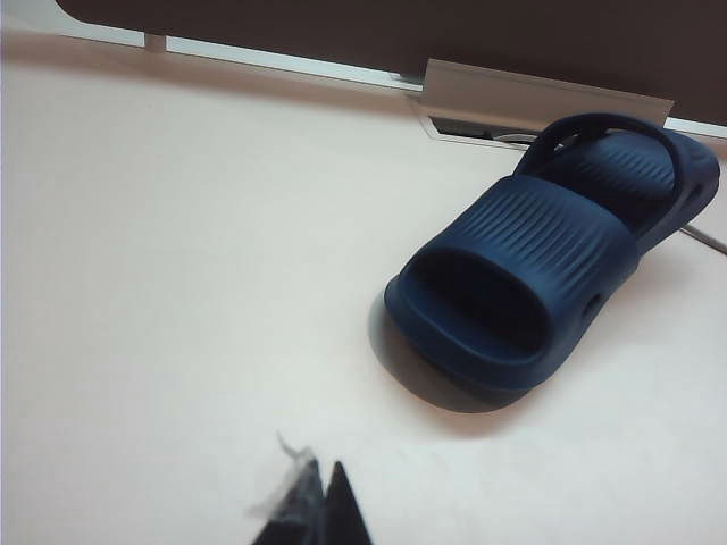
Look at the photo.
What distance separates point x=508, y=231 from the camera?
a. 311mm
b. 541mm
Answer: a
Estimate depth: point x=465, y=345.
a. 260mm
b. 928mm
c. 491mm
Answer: a
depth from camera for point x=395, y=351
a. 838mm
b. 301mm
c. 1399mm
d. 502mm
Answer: b
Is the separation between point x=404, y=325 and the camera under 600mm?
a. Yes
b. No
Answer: a
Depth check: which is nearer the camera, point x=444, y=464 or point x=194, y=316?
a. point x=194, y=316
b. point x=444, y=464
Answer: b
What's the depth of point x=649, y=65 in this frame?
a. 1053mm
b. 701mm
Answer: b
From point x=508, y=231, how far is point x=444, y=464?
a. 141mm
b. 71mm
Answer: a
